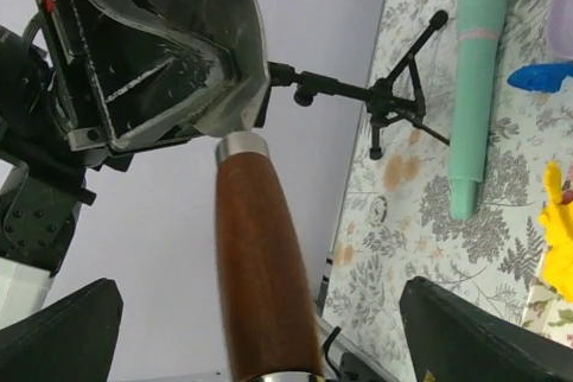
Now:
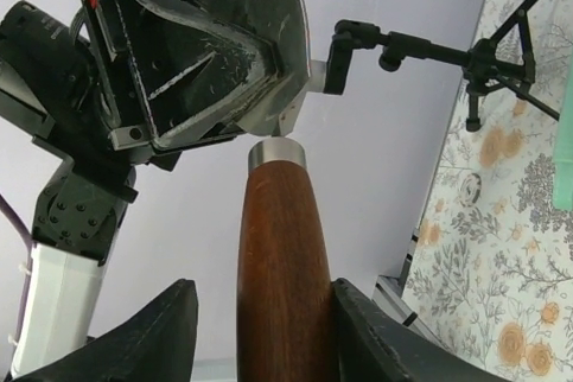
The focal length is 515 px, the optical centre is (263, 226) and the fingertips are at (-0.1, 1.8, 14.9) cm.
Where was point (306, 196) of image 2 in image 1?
[274, 183]
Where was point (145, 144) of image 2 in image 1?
[102, 145]
